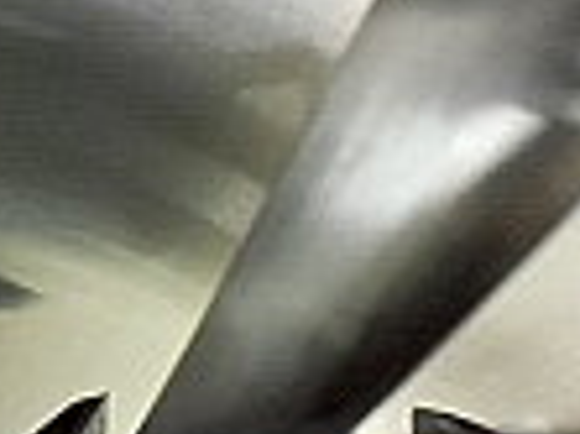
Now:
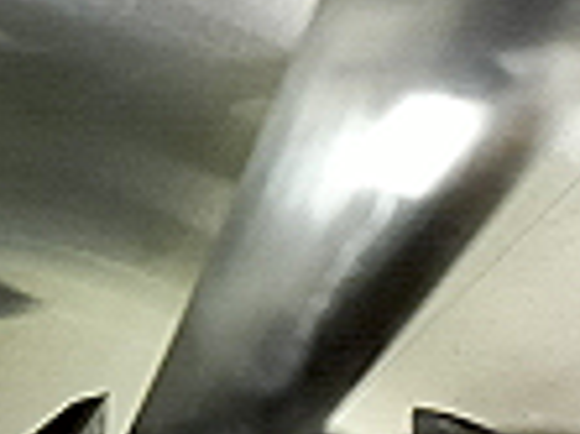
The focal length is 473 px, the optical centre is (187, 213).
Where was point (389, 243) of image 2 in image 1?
moved
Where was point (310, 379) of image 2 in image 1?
on the gripper
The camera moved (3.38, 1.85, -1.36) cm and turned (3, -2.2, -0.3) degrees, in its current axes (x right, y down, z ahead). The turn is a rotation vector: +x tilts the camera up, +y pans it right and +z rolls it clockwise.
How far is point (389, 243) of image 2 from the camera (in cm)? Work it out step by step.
Match in image 1: it moved, so can't triangulate
Depth ≈ 7.2 cm
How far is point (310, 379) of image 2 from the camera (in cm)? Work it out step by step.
Match in image 1: it moves with the camera, so can't triangulate
Depth ≈ 8.4 cm
